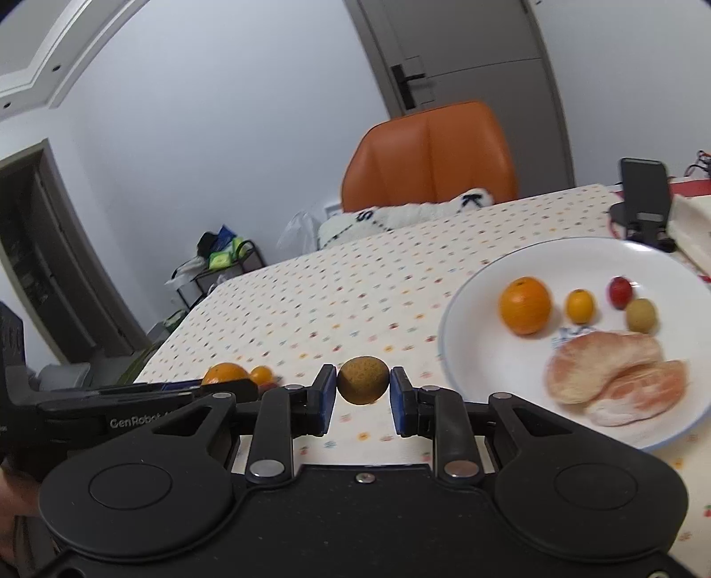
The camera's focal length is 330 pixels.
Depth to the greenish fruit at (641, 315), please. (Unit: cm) about 16.5 centimeters
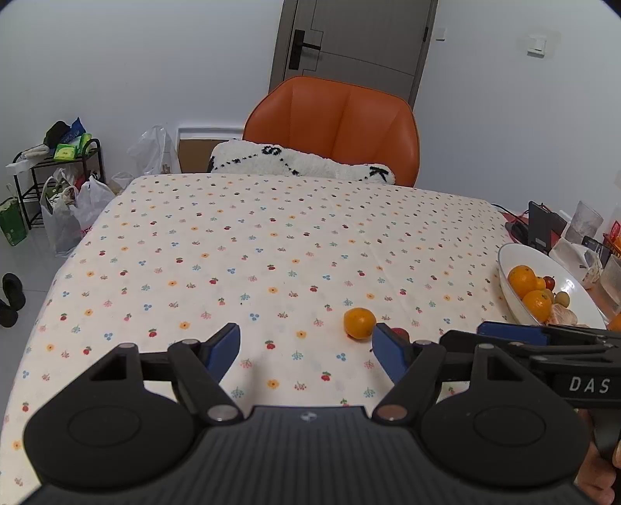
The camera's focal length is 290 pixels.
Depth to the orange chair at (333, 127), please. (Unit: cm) about 74.5 centimeters
